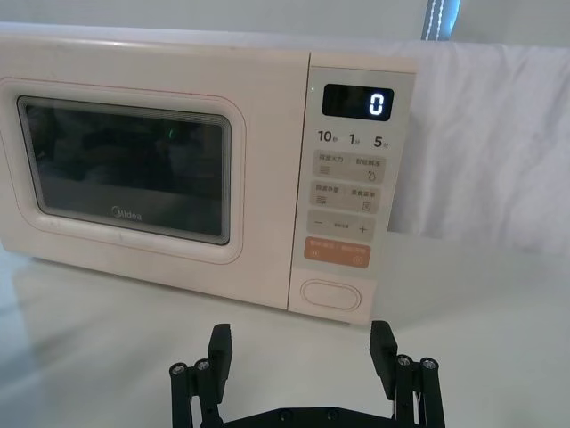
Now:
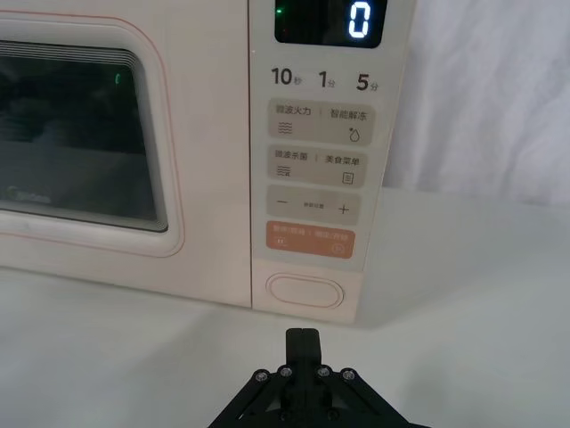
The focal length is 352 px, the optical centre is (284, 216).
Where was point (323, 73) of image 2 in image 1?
[352, 135]
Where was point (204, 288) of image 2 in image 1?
[250, 292]
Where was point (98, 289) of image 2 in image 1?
[163, 292]
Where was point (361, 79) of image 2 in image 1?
[377, 140]
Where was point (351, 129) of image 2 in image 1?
[369, 172]
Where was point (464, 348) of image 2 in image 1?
[458, 352]
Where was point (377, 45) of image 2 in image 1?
[387, 120]
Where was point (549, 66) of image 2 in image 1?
[530, 138]
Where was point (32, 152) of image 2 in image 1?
[138, 181]
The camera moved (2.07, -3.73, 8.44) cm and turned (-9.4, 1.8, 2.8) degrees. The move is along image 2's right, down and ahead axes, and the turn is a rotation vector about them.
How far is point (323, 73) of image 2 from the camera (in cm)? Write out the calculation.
In image 1: (352, 135)
Lens distortion: small
Corrected for the turn = (352, 135) rotated by (9.4, -1.8, -2.8) degrees = (338, 69)
Disparity in x = 338 − 323 = 15 px
Pixels from centre = 338 − 284 = 54 px
Depth = (focal length × move right − pixels from centre × move ahead) ÷ disparity = (352 × 2.07 − 54 × 8.44) ÷ 15 = (728.64 − 455.76) ÷ 15 = 272.88 ÷ 15 = 18.2 cm
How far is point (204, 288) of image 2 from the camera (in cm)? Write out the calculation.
In image 1: (250, 292)
Lens distortion: small
Corrected for the turn = (250, 292) rotated by (9.4, -1.8, -2.8) degrees = (242, 235)
Disparity in y = 235 − 288 = -53 px
Pixels from centre = 235 − 216 = 19 px
Depth = (focal length × move down − pixels from centre × move ahead) ÷ disparity = (352 × (-3.73) − 19 × 8.44) ÷ (-53) = (-1312.96 − 160.36) ÷ (-53) = -1473.32 ÷ (-53) = 27.8 cm
